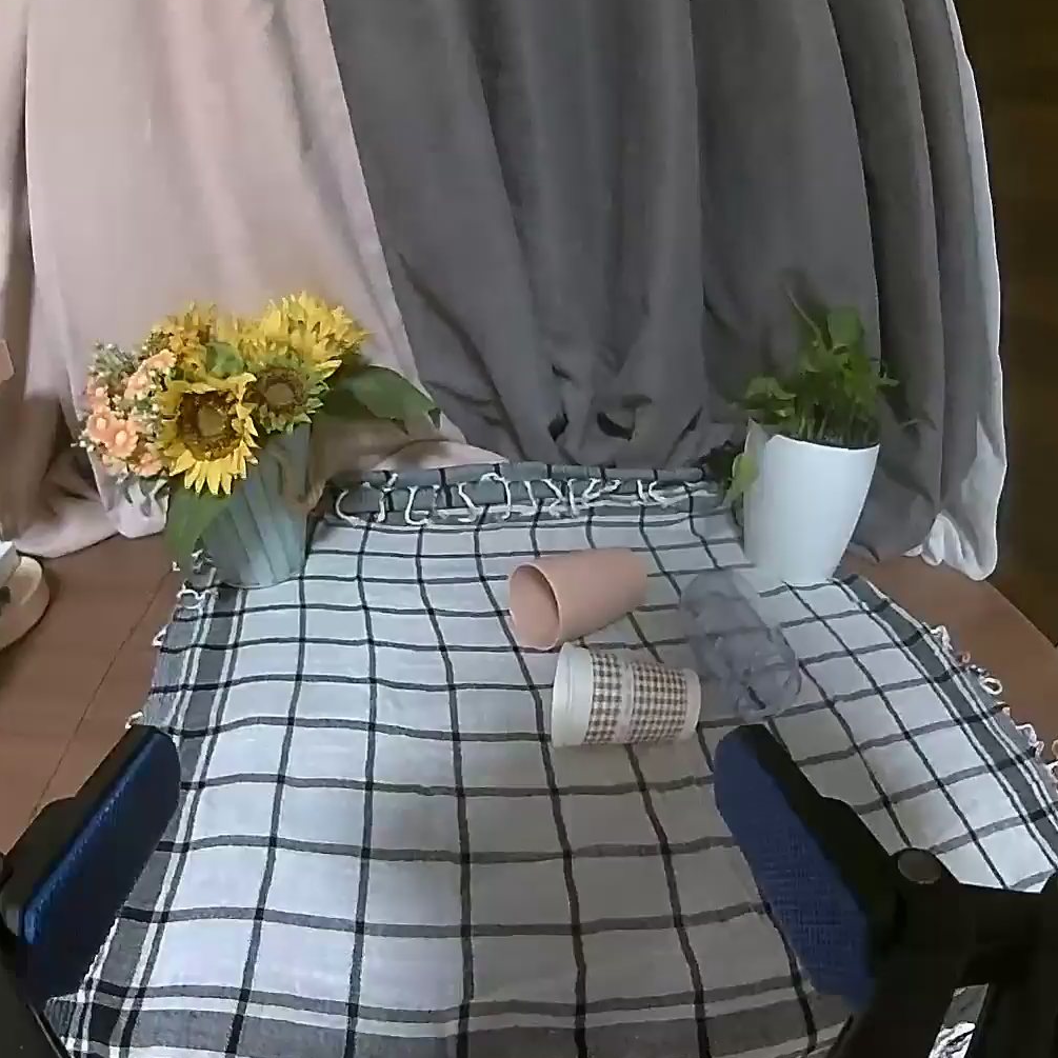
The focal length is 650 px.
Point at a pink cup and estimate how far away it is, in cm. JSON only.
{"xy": [573, 595], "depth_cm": 49.8}
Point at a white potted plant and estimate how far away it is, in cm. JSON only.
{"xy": [801, 476], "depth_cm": 53.1}
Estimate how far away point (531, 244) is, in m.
0.600
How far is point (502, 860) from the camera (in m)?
0.350
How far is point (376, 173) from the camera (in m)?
0.607
